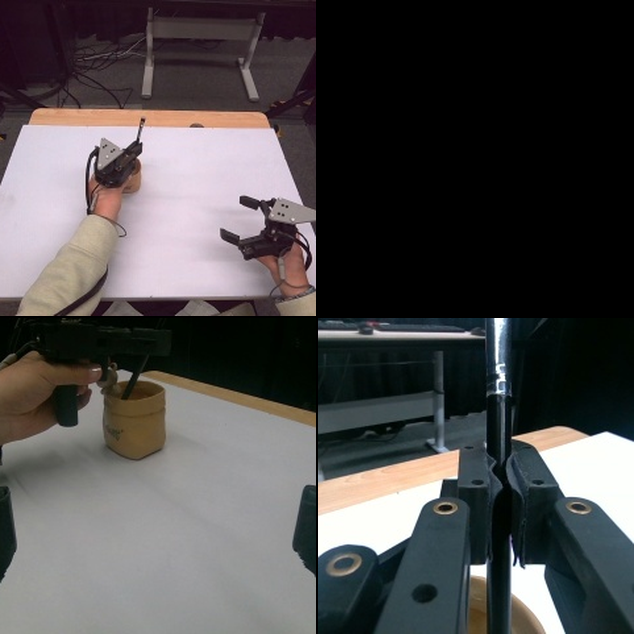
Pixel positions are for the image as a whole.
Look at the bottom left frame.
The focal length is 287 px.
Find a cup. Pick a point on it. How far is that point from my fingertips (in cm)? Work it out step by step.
Where the fingertips would meet: at (149, 492), depth ≈ 11.2 cm
Cup: at (134, 418), depth ≈ 32.7 cm
Ahead = object depth - fingertip depth = 32.7 - 11.2 = 21.5 cm
Right of the fingertips ≈ 0.0 cm
Down from the fingertips ≈ -7.2 cm
Total distance = √(ahead² + right² + down²) = √(21.5² + 0.0² + (-7.2)²) = 22.7 cm
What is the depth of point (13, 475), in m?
0.347
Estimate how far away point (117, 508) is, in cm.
28.6
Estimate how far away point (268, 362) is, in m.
1.425
